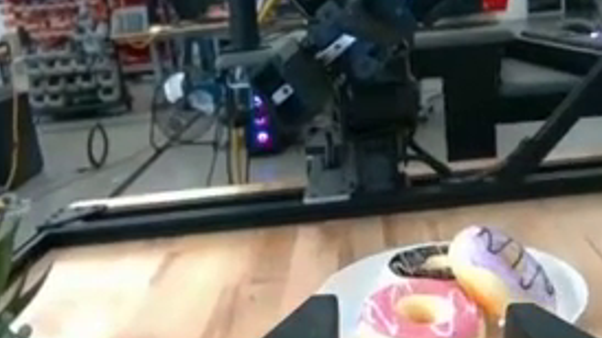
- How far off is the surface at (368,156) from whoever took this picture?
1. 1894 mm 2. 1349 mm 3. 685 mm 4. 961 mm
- 3
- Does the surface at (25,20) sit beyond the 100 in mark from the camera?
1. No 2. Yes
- 2
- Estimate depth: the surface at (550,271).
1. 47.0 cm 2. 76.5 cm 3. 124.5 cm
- 1
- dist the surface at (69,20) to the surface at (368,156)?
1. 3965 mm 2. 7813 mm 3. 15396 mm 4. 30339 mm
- 1
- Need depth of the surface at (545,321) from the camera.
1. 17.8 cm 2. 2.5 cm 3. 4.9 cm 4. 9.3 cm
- 4
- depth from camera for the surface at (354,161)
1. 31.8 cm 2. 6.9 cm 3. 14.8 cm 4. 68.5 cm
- 4
